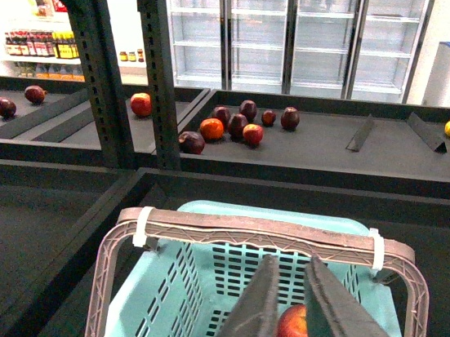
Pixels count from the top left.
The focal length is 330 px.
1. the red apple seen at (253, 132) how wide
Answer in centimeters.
7.5 centimeters
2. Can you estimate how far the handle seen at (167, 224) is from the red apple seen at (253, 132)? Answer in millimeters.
931 millimeters
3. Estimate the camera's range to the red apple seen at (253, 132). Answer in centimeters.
118.3 centimeters
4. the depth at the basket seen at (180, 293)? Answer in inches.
18.5 inches
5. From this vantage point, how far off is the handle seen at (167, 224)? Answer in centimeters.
28.9 centimeters
